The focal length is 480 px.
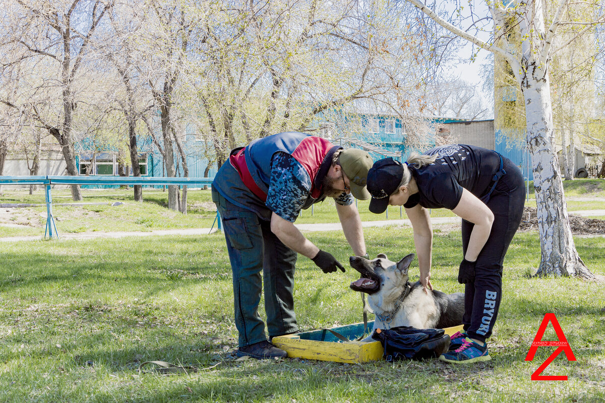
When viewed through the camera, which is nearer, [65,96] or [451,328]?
[451,328]

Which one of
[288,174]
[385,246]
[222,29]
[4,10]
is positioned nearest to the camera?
[288,174]

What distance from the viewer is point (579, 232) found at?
12.8 meters

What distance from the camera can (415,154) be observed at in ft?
11.7

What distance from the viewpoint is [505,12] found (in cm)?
734

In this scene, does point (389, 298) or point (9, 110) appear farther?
point (9, 110)

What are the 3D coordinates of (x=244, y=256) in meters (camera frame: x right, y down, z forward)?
(-0.47, 0.44, 3.89)

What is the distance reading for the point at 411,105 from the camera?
57.8 feet

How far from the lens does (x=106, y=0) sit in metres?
19.0

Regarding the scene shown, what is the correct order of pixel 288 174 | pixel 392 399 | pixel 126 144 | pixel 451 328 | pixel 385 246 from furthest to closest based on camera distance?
pixel 126 144 > pixel 385 246 > pixel 451 328 > pixel 288 174 > pixel 392 399

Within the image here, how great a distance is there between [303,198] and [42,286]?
16.2 ft

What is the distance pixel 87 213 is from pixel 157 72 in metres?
5.27

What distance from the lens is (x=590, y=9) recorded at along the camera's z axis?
10359 mm

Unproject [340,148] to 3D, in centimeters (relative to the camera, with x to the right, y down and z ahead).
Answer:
(29, -41, 375)

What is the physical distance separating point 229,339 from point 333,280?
9.10 ft

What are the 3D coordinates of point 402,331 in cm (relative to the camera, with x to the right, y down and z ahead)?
(81, 105, 390)

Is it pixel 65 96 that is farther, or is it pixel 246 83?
pixel 65 96

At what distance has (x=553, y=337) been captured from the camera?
172 inches

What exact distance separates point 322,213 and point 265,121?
6.18 m

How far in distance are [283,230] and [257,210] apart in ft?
1.55

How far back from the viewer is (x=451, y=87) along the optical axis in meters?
17.6

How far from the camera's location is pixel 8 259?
28.6 ft

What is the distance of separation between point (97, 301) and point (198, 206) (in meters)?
17.7
